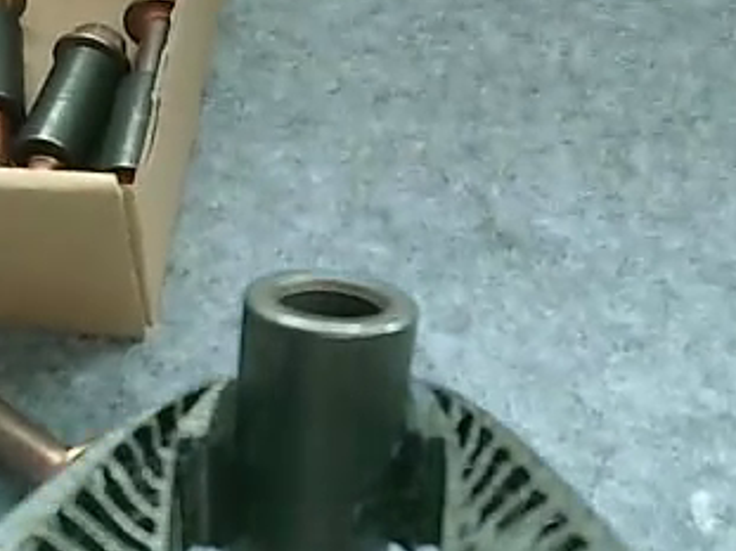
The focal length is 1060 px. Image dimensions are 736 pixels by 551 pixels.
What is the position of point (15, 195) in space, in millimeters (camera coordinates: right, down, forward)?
(-68, -16, 207)

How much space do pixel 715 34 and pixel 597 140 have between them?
64 mm

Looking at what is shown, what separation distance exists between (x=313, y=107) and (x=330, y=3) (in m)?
0.047

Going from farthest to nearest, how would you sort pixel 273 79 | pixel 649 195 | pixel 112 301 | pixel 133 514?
1. pixel 273 79
2. pixel 649 195
3. pixel 112 301
4. pixel 133 514

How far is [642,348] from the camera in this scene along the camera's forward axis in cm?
25.0

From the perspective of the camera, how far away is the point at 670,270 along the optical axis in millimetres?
264

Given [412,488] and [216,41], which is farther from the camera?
[216,41]

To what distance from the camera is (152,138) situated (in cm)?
22.0

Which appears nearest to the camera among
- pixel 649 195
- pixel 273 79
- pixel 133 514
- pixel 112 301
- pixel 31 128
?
pixel 133 514

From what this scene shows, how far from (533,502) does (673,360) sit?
15.5cm

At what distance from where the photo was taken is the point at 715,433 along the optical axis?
23.7 cm

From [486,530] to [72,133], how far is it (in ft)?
0.628

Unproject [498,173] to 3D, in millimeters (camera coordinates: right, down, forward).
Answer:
(35, -27, 281)

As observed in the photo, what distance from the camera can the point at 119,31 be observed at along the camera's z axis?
12.07 inches

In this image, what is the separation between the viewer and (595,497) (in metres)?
0.226

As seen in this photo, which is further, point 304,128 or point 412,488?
point 304,128

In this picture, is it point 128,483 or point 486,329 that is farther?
point 486,329

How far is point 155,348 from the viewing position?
0.801 ft

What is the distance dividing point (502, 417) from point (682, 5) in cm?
16.3

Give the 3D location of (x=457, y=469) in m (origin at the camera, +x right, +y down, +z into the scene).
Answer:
(0.009, 0.019, 0.108)

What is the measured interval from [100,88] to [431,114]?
0.293 feet

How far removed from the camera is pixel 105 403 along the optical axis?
0.235 m

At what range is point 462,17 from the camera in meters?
0.320
